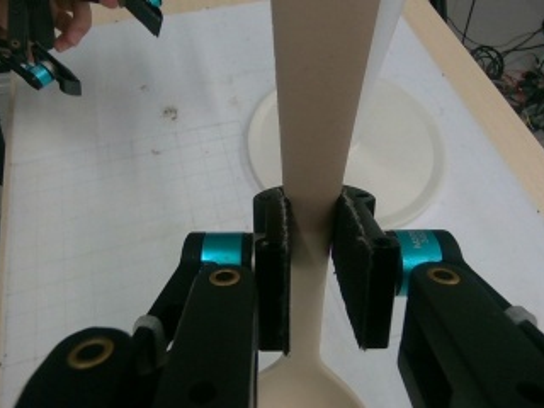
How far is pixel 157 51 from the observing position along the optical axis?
0.464 m

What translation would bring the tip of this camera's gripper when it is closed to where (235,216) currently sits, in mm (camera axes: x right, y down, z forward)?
(-44, 6, 241)

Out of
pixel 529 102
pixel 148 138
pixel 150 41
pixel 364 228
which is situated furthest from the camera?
pixel 529 102

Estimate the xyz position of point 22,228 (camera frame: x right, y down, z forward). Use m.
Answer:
(-0.232, 0.023, 0.342)

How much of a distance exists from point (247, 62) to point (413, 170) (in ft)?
0.794

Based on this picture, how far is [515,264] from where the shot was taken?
33.9cm

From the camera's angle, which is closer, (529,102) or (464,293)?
(464,293)

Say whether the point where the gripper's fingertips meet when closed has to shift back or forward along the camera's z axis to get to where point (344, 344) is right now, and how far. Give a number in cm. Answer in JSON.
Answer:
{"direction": "forward", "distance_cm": 18.7}

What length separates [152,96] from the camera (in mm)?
427

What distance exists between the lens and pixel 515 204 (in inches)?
14.60

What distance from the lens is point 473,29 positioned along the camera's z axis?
151.6 cm

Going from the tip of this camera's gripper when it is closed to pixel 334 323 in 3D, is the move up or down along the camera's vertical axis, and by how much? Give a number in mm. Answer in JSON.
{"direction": "down", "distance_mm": 93}

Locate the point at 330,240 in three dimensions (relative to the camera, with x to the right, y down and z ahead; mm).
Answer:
(18, 11, 113)

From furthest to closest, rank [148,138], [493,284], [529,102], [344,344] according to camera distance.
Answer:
1. [529,102]
2. [148,138]
3. [493,284]
4. [344,344]

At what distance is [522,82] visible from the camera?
1341 millimetres

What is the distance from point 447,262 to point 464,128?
40.2 cm

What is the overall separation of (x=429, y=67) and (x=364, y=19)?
47.1 cm

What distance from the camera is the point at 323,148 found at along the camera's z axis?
0.082 metres

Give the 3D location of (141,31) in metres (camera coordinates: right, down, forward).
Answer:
(-0.171, -0.227, 0.483)

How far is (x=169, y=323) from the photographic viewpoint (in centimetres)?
6.9

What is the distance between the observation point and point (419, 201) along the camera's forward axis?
0.354 m

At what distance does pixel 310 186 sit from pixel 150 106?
377 millimetres

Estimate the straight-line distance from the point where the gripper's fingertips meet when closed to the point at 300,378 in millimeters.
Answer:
93

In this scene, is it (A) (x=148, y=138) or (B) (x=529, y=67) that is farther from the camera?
(B) (x=529, y=67)

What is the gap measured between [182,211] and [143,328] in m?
0.301

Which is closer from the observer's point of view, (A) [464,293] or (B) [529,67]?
(A) [464,293]

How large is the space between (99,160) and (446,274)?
383 millimetres
